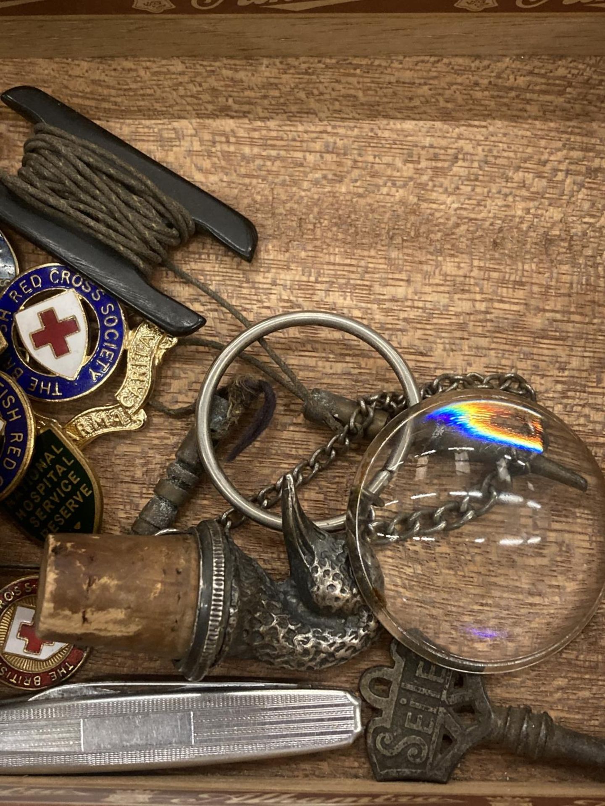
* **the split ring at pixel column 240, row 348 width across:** 4 cm
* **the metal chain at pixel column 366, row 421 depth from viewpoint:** 22 cm
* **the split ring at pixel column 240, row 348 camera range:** 22 cm
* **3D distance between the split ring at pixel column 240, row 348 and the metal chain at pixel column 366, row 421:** 3 cm
